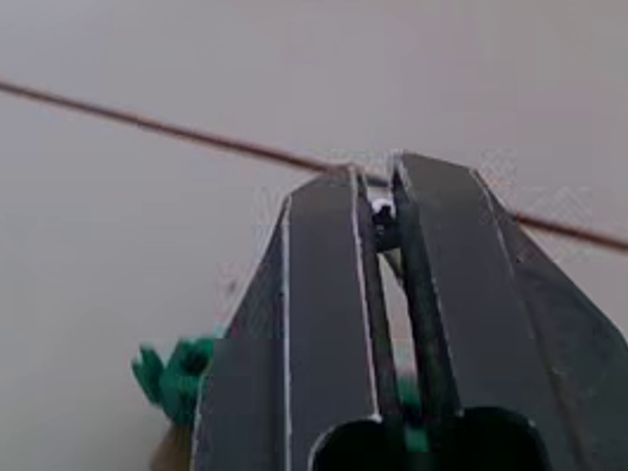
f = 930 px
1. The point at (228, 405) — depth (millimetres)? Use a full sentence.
The point at (228, 405) has a depth from the camera of 69 mm.
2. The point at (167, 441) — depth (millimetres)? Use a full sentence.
The point at (167, 441) has a depth from the camera of 149 mm.
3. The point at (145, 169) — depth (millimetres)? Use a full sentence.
The point at (145, 169) has a depth from the camera of 192 mm.
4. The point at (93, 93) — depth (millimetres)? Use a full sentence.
The point at (93, 93) has a depth from the camera of 209 mm.
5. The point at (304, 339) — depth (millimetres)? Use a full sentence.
The point at (304, 339) has a depth from the camera of 71 mm.
